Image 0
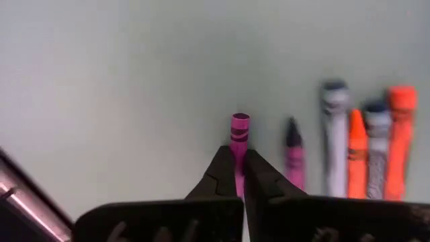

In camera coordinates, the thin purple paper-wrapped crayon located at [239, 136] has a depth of ten centimetres.
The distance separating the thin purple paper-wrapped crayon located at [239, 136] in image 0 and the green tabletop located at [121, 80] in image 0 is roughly six centimetres.
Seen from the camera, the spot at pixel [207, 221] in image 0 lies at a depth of four centimetres.
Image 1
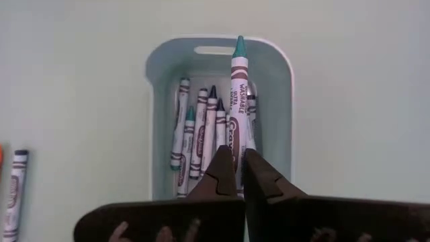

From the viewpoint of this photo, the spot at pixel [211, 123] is nineteen centimetres away.
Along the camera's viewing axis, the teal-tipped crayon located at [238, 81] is eleven centimetres out.
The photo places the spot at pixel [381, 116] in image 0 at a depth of nine centimetres.
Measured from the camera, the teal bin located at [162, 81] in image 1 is eighteen centimetres away.
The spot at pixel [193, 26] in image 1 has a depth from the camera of twenty-one centimetres.
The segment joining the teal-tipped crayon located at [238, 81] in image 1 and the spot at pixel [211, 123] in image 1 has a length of eight centimetres.
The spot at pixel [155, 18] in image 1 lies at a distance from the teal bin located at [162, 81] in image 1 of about seven centimetres.
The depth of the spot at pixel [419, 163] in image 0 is ten centimetres.
